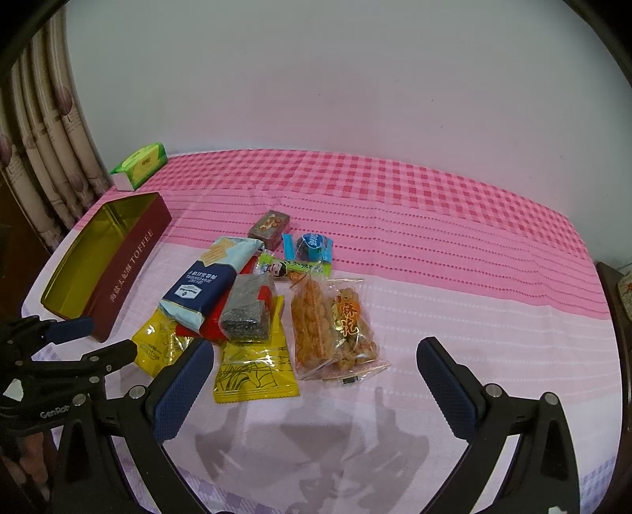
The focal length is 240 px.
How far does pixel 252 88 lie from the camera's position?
14.59 inches

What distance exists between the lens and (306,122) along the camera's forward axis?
0.405 m

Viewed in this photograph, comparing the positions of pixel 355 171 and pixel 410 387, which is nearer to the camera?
pixel 410 387

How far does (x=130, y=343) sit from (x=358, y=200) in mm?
321

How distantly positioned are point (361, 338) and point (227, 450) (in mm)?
148

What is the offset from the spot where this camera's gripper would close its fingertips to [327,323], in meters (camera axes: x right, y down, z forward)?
(0.008, 0.006, 0.054)

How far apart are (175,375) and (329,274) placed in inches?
7.66

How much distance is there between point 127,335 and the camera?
0.213 m

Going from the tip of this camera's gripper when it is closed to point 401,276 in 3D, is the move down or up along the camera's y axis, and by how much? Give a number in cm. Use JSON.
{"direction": "up", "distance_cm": 2.8}

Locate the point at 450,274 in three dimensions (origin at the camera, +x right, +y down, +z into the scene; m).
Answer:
(0.154, 0.007, 0.246)

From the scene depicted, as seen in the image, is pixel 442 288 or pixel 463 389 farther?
pixel 442 288

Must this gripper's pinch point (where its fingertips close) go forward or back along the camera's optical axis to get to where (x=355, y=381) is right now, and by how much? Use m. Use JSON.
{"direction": "forward", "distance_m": 0.052}

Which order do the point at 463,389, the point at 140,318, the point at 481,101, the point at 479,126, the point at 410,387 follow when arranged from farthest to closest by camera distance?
the point at 479,126, the point at 481,101, the point at 140,318, the point at 410,387, the point at 463,389

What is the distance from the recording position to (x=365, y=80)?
0.314 metres

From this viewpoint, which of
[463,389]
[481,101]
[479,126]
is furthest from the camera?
[479,126]

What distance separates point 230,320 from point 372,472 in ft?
0.538

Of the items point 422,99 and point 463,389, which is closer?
point 463,389

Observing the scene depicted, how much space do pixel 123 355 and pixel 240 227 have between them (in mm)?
222

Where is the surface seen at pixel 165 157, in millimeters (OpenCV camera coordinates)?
(-386, -285, 496)

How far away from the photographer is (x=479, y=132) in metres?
0.306

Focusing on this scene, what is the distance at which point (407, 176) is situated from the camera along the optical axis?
0.375 m

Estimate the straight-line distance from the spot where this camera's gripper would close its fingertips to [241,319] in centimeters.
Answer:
7.0

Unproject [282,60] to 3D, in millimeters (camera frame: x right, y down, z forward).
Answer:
(-58, -373, 317)

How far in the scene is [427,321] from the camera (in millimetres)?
214

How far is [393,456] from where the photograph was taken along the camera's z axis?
0.459ft

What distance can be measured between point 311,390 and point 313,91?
17.78 inches

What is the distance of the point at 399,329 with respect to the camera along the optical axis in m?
0.211
